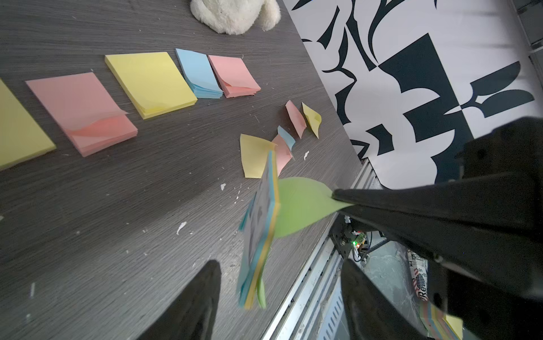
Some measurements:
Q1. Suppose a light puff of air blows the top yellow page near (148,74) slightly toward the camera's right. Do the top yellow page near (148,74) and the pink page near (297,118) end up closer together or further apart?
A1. closer together

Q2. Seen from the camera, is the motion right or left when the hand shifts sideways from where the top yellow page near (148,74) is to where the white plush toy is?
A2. right

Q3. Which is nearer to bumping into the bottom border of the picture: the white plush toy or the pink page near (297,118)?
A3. the pink page

